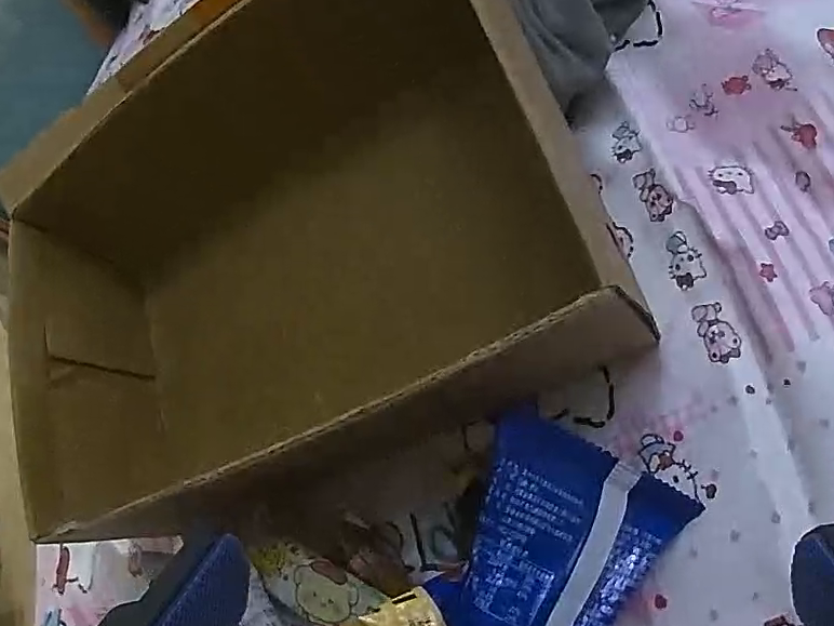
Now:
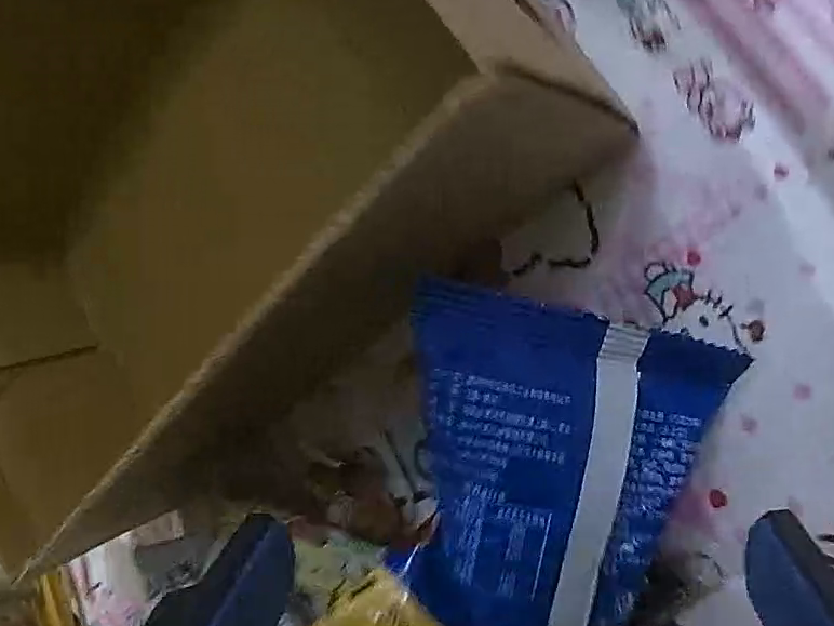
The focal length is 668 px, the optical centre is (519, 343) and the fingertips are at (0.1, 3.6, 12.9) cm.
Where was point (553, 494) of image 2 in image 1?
[558, 562]
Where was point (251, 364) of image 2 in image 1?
[348, 437]
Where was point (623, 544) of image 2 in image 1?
[594, 611]
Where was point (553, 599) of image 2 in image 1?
out of view
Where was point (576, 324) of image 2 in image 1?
[597, 455]
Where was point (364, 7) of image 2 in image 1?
[487, 191]
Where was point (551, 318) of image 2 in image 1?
[583, 445]
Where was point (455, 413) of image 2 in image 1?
[508, 491]
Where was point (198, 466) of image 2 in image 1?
[246, 500]
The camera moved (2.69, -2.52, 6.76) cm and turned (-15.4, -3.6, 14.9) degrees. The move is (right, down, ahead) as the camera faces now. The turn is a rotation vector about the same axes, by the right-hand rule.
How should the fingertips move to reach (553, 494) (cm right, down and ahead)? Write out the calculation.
In image 1: (558, 562)
Lens distortion: small
Without the rotation = (558, 562) rotated by (15.4, 3.6, -14.9) degrees = (628, 356)
Parallax in y = 356 - 494 = -138 px
Pixels from centre = 356 - 343 = 13 px
Depth = (focal length × move down - pixels from centre × move ahead) / parallax = (668 × (-2.52) - 13 × 6.76) / (-138) = (-1683.36 - 87.88) / (-138) = -1771.24 / (-138) = 12.8 cm
Right of the camera = (x - centre x) × depth / focal length = (553 - 519) × 12.8 / 668 = 0.7 cm
Down from the camera = (y - centre y) × depth / focal length = (494 - 343) × 12.8 / 668 = 2.9 cm
Offset = (right, down, depth) - fingertips = (0.7, 2.9, 12.8) - (0.1, 3.6, 12.9) = (0.6, -0.7, -0.1) cm
Between the fingers? yes
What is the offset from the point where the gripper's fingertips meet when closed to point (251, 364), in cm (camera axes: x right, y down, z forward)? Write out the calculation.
In image 1: (348, 437)
Lens distortion: too large to triangulate
Depth ≈ 13.8 cm
Right of the camera ≈ -5.9 cm
Down from the camera ≈ 0.5 cm
Offset = (right, down, depth) - fingertips = (-5.9, 0.5, 13.8) - (0.1, 3.6, 12.9) = (-6.0, -3.1, 0.9) cm
Between the fingers? no
